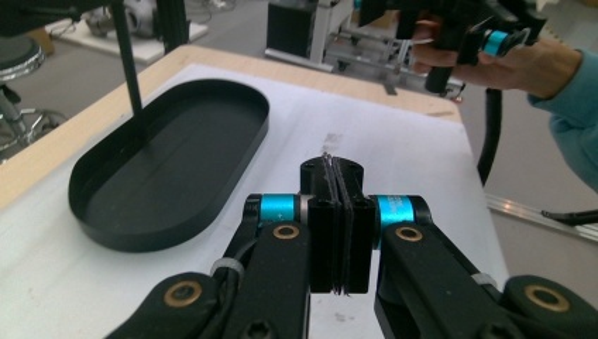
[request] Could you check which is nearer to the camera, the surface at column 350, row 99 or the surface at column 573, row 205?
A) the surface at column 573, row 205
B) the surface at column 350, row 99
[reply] B
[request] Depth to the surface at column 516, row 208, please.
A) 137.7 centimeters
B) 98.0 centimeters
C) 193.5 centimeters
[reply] A
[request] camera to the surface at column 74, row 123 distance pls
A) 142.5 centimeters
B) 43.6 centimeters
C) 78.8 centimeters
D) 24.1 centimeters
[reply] B
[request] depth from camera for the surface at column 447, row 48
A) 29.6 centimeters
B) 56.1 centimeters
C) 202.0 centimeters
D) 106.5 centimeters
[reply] A
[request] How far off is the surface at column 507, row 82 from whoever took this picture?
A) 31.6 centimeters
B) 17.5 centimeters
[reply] A
